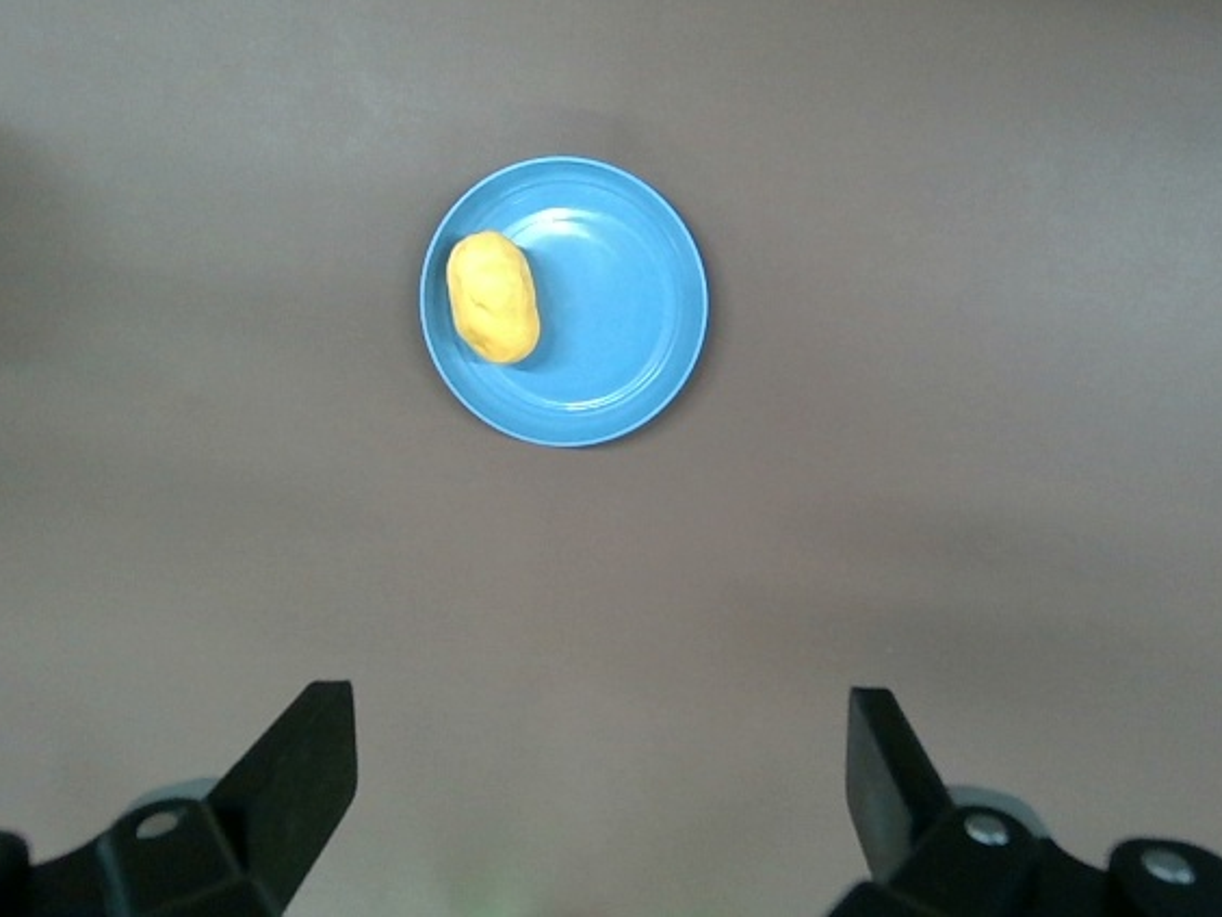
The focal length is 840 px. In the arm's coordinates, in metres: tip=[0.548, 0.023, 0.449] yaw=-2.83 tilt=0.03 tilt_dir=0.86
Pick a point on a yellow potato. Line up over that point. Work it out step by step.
Yellow potato: pixel (492, 298)
Spot straight below the gripper: (660, 402)
Offset right in the image ≈ -0.108 m
Offset up in the image ≈ 0.076 m
Image right, in the arm's axes = (cos(yaw), sin(yaw)) = (cos(-2.83), sin(-2.83)) = (-0.952, -0.307)
Image up, in the arm's axes = (-sin(yaw), cos(yaw)) = (0.307, -0.952)
Move = offset right · image right + offset up · image up = -0.108 · (-0.952, -0.307) + 0.076 · (0.307, -0.952) = (0.126, -0.039) m
New position = tip + move = (0.548, 0.023) + (0.126, -0.039) = (0.674, -0.016) m
Distance to move = √(0.126² + (-0.039)²) = 0.132 m
Lined up before moving (within 0.02 m)? 0.132 ≥ 0.02, so no
